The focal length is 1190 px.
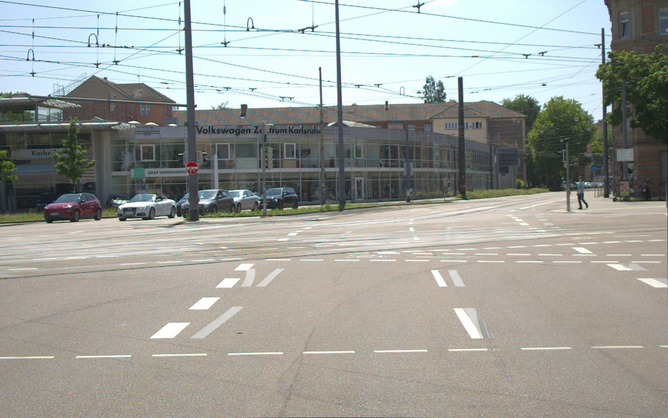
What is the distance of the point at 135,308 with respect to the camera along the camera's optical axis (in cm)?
1548

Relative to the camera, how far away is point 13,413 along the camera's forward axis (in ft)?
26.8

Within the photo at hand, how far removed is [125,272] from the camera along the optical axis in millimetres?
20875

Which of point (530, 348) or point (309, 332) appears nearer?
point (530, 348)

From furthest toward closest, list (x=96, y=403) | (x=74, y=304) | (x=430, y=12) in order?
(x=430, y=12) > (x=74, y=304) > (x=96, y=403)

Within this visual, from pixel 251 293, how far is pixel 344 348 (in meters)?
5.91

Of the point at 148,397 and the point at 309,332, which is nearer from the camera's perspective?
the point at 148,397

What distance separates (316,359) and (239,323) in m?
3.07

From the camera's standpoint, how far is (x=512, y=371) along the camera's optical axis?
10.2m

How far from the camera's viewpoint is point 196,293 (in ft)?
57.1

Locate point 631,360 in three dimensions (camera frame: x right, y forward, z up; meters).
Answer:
(2.71, 10.80, -1.40)

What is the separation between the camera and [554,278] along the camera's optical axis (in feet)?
63.8

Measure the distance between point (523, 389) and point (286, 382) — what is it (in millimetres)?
1885

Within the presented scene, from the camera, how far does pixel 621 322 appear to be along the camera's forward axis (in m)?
14.0

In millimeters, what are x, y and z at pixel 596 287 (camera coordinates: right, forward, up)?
(4049, 18260, -1253)

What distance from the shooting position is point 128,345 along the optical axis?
12000 millimetres

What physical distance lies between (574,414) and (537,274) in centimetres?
1216

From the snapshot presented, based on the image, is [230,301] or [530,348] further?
[230,301]

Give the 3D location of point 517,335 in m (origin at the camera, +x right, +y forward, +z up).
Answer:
(1.99, 12.73, -1.39)

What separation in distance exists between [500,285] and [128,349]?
8097 millimetres

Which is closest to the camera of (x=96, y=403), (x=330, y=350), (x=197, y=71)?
(x=96, y=403)

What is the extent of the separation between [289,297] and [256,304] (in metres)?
1.02

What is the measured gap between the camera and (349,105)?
7666 centimetres
